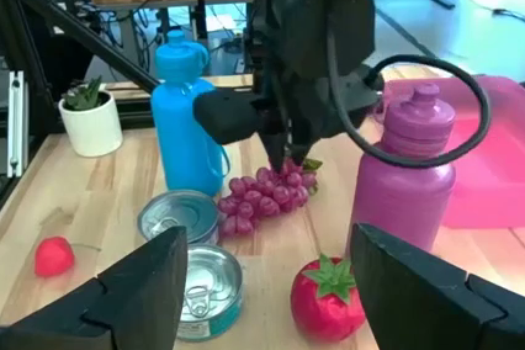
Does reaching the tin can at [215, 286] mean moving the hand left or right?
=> left
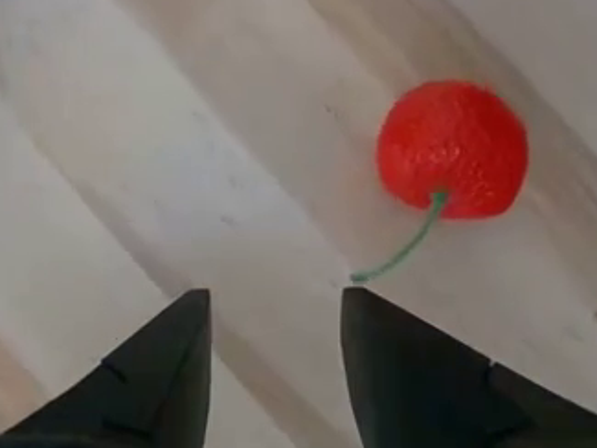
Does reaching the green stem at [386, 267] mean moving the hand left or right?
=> right
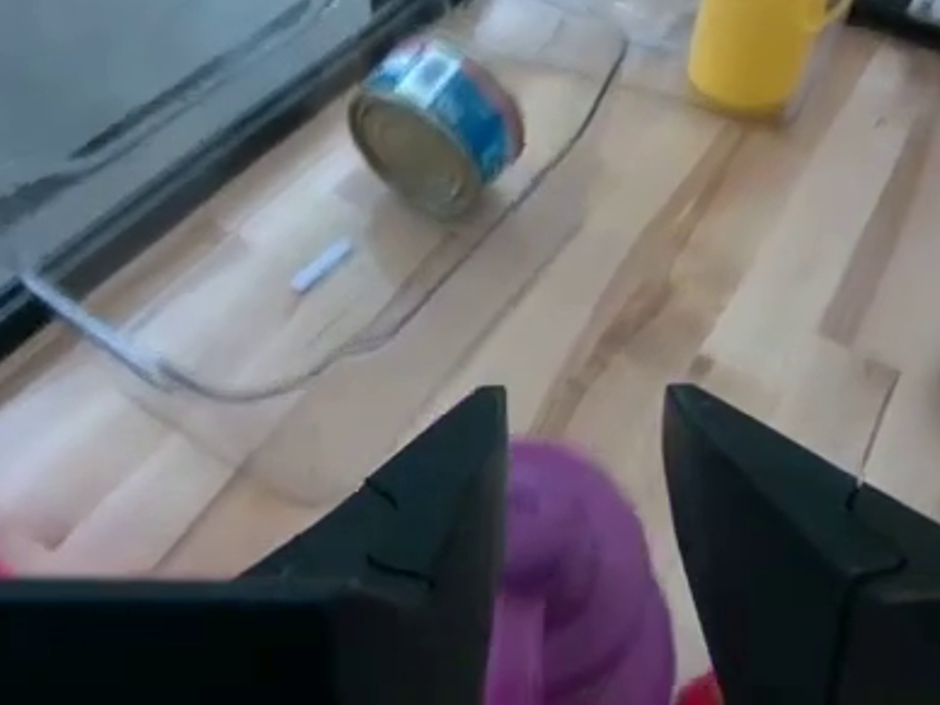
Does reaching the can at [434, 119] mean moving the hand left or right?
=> left
